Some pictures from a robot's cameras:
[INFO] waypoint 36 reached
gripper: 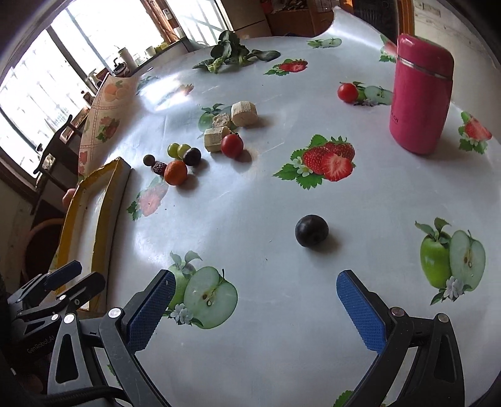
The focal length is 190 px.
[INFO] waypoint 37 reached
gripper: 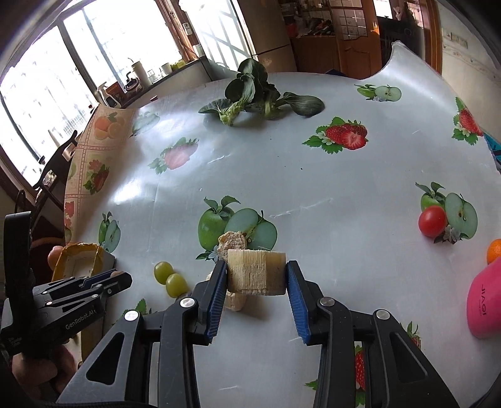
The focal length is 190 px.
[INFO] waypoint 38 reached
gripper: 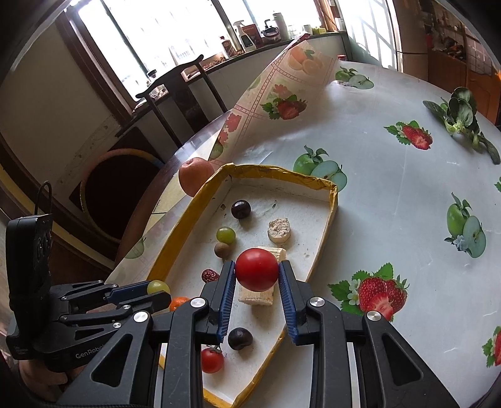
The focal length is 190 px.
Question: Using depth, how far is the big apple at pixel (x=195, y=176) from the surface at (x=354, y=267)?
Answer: About 28.4 centimeters.

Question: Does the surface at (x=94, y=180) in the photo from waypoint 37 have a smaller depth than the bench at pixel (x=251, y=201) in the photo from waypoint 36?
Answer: No.

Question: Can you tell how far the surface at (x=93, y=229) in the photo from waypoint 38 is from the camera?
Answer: About 108.9 centimeters.

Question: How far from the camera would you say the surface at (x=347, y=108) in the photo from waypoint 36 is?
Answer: About 22.2 centimeters.

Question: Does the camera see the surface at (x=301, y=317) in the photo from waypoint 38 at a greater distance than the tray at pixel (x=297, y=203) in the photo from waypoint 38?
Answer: No.

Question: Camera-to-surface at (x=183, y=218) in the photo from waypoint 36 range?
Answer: About 22.6 centimeters.

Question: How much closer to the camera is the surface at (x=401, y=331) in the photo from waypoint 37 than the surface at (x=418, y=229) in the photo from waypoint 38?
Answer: 13.0 centimeters.

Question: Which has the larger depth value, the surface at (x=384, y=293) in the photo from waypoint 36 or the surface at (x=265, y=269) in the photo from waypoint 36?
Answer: The surface at (x=265, y=269) in the photo from waypoint 36.

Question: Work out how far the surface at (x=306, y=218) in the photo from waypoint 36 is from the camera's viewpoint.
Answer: About 15.2 centimeters.

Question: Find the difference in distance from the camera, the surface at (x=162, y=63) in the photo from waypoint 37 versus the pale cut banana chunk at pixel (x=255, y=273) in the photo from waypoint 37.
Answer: About 90.8 centimeters.

